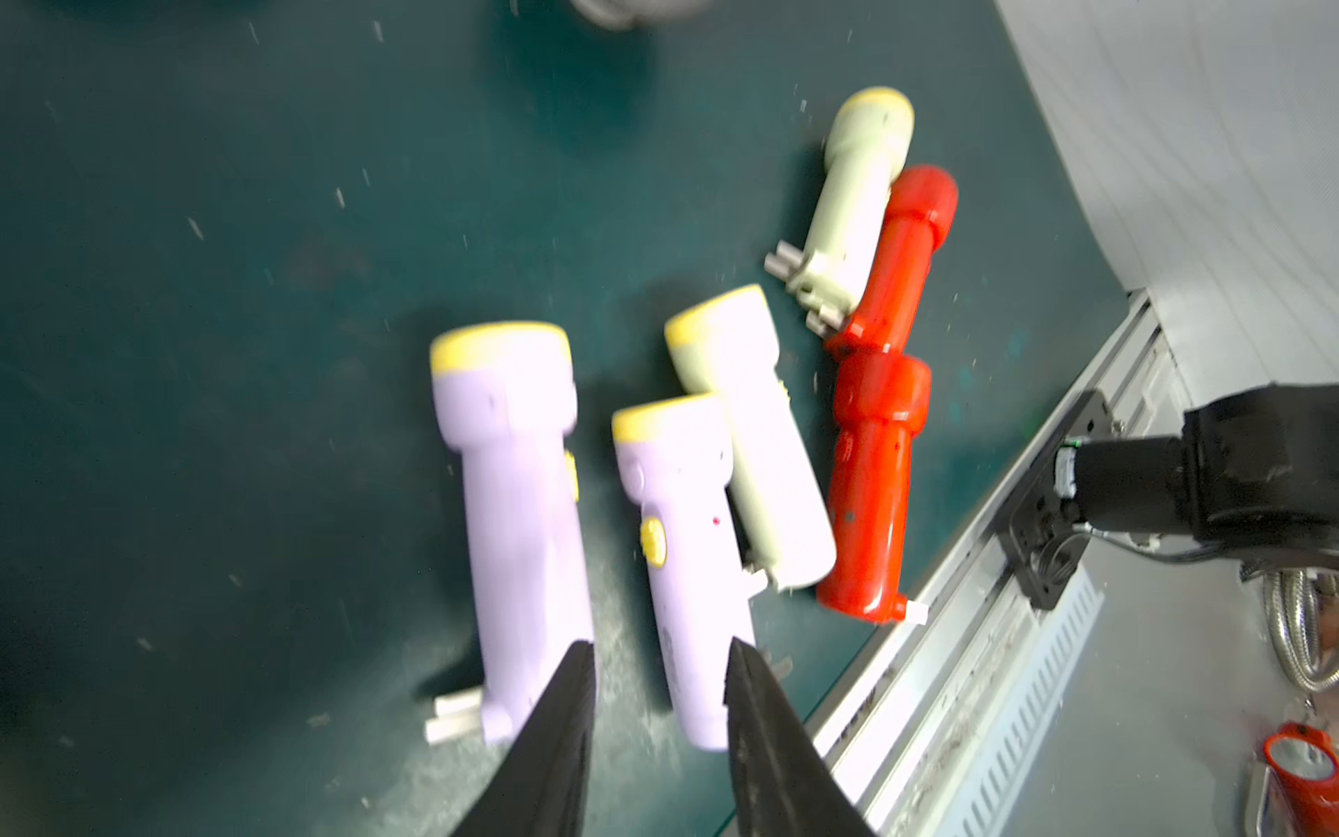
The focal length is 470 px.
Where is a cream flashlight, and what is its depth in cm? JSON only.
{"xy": [754, 434], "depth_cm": 19.4}
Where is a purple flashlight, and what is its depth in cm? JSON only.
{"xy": [514, 507], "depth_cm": 14.3}
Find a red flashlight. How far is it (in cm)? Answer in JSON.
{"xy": [876, 479], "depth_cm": 22.4}
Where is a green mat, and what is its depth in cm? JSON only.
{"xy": [217, 291], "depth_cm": 14.5}
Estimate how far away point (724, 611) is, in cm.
16.9
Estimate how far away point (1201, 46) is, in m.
0.416
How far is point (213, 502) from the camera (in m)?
0.137
